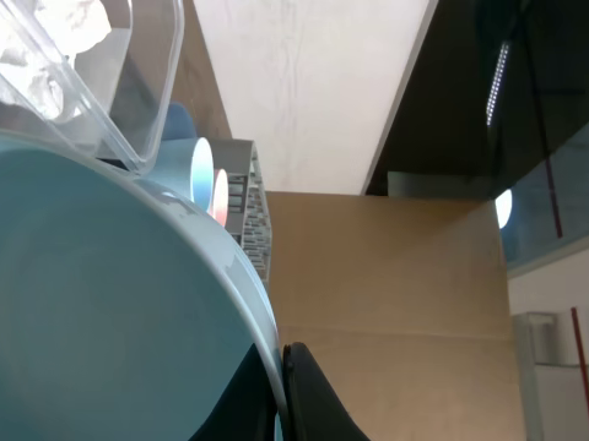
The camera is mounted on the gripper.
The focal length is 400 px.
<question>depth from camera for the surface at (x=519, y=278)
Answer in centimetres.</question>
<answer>Approximately 290cm.</answer>
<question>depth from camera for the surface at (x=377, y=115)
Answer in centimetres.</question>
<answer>Approximately 85cm.</answer>
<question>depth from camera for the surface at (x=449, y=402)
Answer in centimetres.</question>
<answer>Approximately 109cm.</answer>
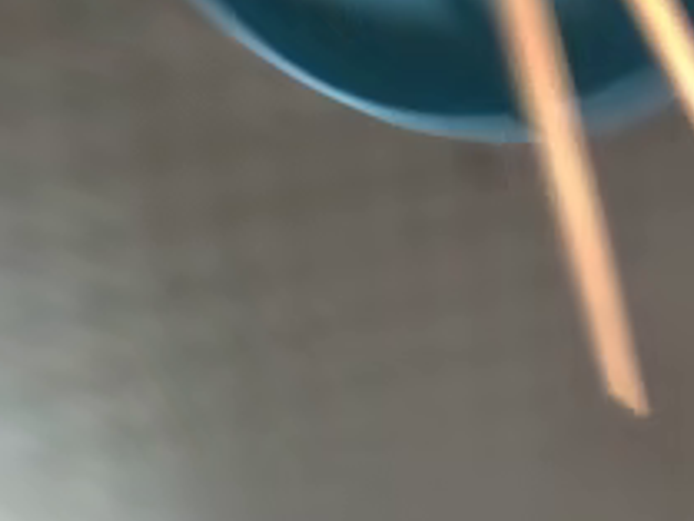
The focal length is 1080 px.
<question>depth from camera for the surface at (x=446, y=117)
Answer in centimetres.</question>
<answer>Approximately 24cm.</answer>
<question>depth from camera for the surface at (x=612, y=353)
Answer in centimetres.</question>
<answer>Approximately 34cm.</answer>
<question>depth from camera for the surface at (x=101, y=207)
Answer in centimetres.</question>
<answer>Approximately 25cm.</answer>
